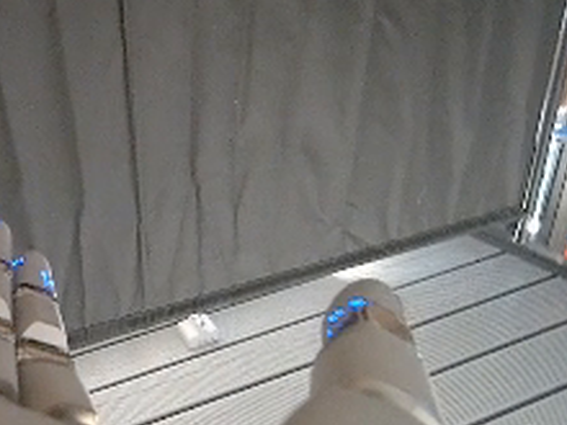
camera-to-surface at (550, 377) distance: 204.4 cm.
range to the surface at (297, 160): 96.7 cm.
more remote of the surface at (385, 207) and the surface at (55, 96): The surface at (385, 207).
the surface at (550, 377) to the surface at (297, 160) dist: 139.8 cm.
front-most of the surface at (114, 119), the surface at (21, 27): The surface at (21, 27).
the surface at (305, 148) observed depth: 96.7 cm.
